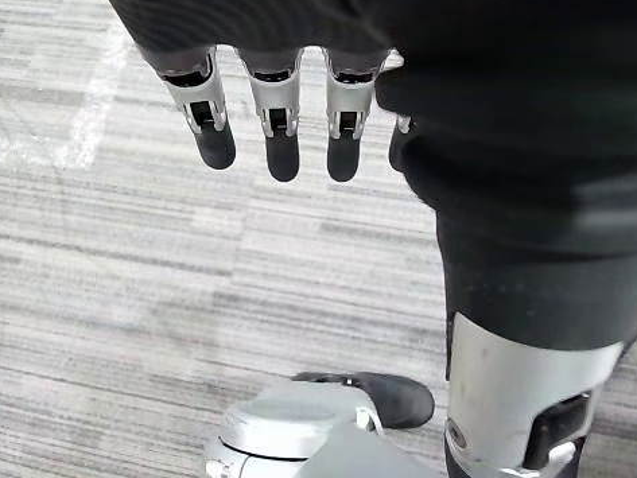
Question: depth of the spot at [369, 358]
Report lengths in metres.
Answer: Approx. 0.531 metres

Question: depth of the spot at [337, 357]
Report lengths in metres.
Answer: Approx. 0.535 metres

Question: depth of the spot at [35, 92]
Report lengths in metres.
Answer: Approx. 0.714 metres

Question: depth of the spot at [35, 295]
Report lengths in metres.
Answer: Approx. 0.602 metres

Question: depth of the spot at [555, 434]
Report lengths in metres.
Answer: Approx. 0.070 metres

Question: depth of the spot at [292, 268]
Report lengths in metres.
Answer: Approx. 0.585 metres

